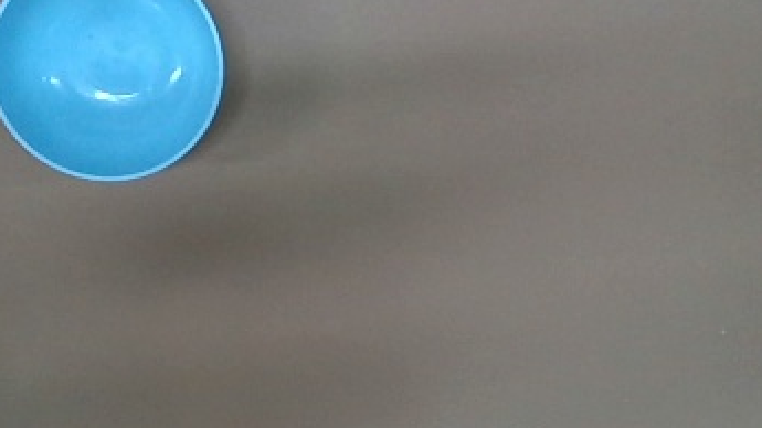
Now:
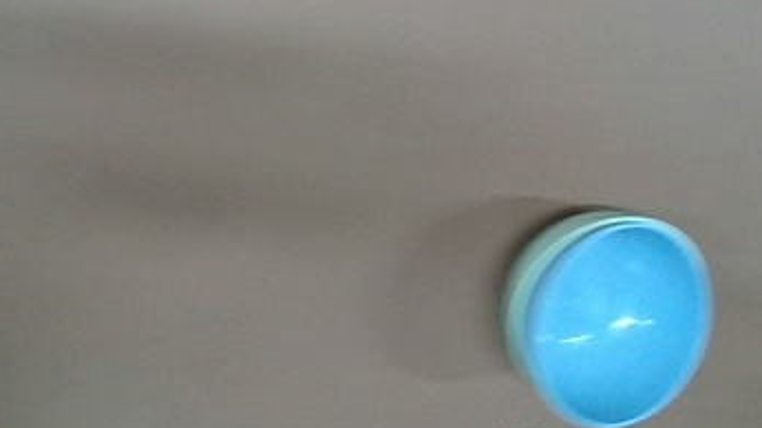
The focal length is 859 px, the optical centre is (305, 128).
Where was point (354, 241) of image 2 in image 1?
[665, 156]
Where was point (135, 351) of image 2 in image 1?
[479, 304]
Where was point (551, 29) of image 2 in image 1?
out of view
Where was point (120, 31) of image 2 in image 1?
[411, 7]
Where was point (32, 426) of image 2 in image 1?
[398, 392]
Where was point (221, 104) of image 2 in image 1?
[515, 53]
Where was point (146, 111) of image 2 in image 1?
[448, 75]
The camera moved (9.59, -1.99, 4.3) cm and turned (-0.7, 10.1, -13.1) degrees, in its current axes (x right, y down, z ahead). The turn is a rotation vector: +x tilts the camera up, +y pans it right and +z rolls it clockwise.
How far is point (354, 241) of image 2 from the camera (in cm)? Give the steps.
Match in image 1: (665, 156)
Lens distortion: small
With the camera's turn undone = (665, 156) rotated by (0.7, -10.1, 13.1) degrees = (485, 204)
Shift in x = 485 − 354 = 131 px
Pixels from centre = 485 − 305 = 180 px
Depth = (focal length × move right − pixels from centre × move ahead) ÷ shift = (859 × 9.59 − 180 × 4.3) ÷ 131 = (8237.81 − 774) ÷ 131 = 7463.81 ÷ 131 = 57.0 cm
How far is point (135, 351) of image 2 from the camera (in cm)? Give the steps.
Match in image 1: (479, 304)
Lens distortion: small
With the camera's turn undone = (479, 304) rotated by (0.7, -10.1, 13.1) degrees = (284, 308)
Shift in x = 284 − 135 = 149 px
Pixels from centre = 284 − 305 = -21 px
Depth = (focal length × move right − pixels from centre × move ahead) ÷ shift = (859 × 9.59 − (-21) × 4.3) ÷ 149 = (8237.81 − (-90.3)) ÷ 149 = 8328.11 ÷ 149 = 55.9 cm
